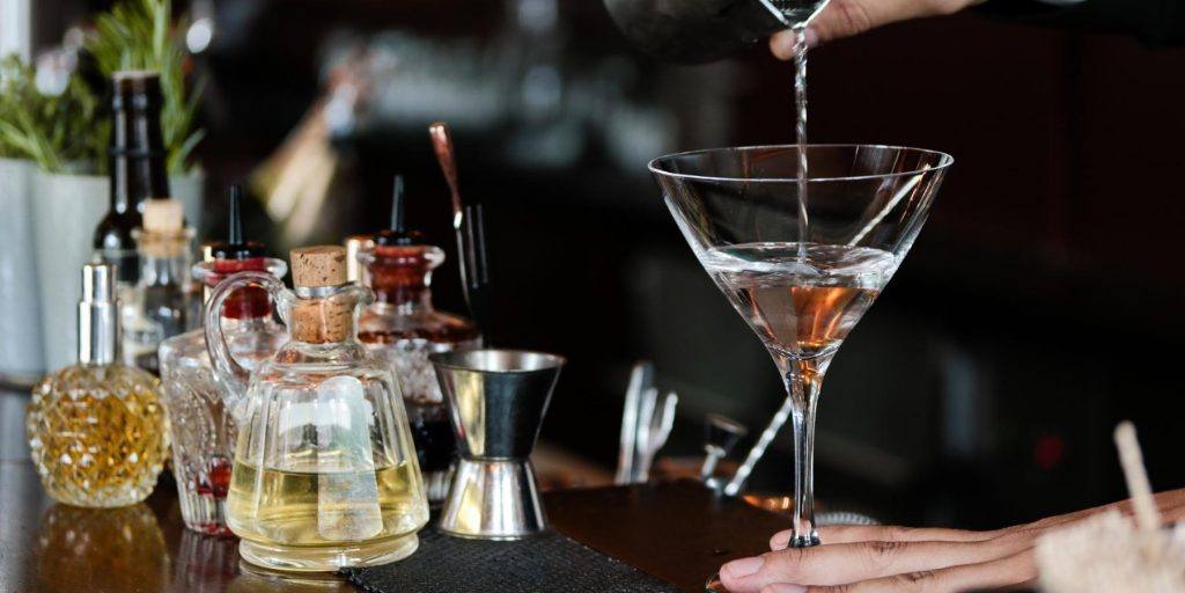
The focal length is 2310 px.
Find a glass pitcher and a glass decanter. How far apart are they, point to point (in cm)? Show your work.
Glass pitcher: pixel (317, 434), depth ≈ 100.2 cm
Glass decanter: pixel (200, 381), depth ≈ 108.7 cm
Offset across the image ≈ 6.8 cm
Depth offset = 108.7 − 100.2 = 8.5 cm
Total distance = √(offset across the image² + depth offset²) = √(6.8² + 8.5²) = 10.9 cm
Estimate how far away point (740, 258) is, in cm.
97.3
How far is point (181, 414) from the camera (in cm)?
109.2
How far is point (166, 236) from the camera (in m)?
1.247
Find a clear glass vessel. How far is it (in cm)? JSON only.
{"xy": [799, 258], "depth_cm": 96.4}
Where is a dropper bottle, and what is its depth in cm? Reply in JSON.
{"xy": [414, 335], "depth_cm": 110.8}
